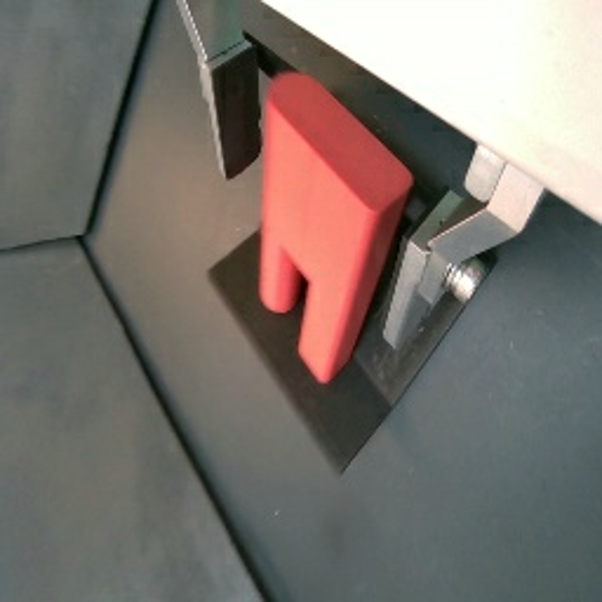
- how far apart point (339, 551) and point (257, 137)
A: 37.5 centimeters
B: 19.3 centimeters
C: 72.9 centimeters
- B
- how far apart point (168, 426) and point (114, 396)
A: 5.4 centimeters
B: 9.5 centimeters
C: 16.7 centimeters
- A
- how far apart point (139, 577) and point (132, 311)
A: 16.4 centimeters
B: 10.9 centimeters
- A
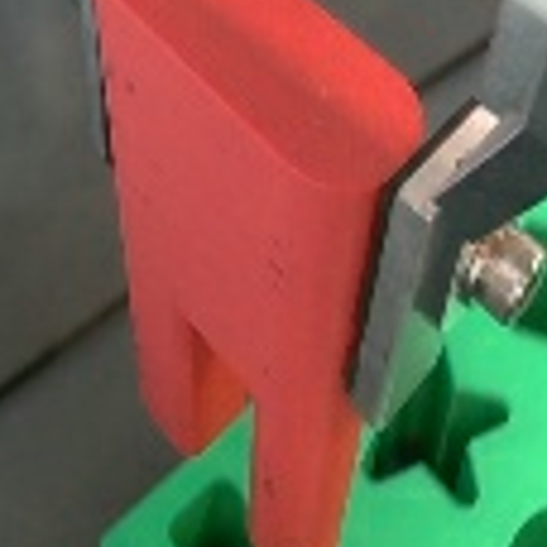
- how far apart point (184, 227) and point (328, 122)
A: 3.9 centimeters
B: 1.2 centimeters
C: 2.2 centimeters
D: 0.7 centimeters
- A
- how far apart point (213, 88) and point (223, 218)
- 1.8 centimeters
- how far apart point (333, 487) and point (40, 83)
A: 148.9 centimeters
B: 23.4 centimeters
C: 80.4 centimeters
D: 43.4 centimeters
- B
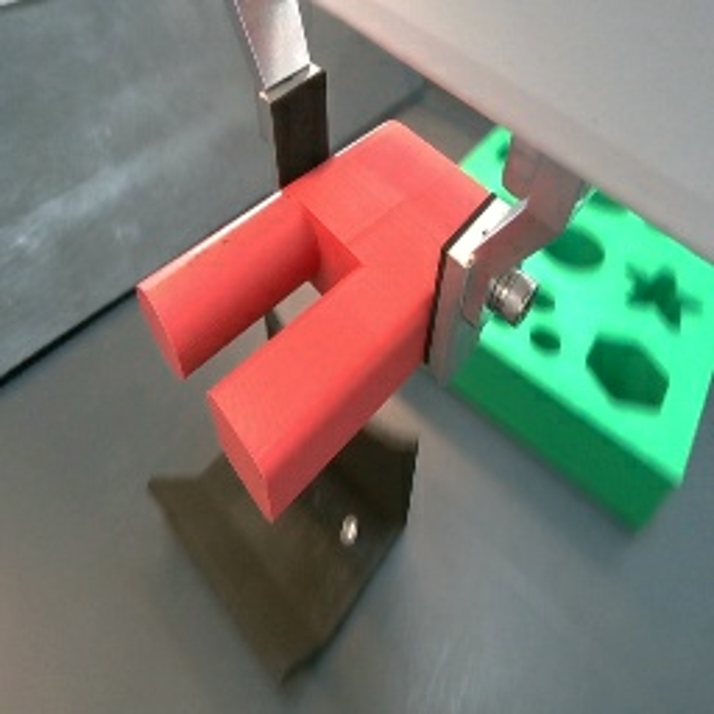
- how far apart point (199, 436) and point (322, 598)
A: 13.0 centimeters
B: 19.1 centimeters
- A
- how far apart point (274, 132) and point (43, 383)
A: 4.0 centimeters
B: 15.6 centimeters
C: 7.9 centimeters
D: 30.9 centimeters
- D
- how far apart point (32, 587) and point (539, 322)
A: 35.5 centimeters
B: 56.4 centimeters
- A
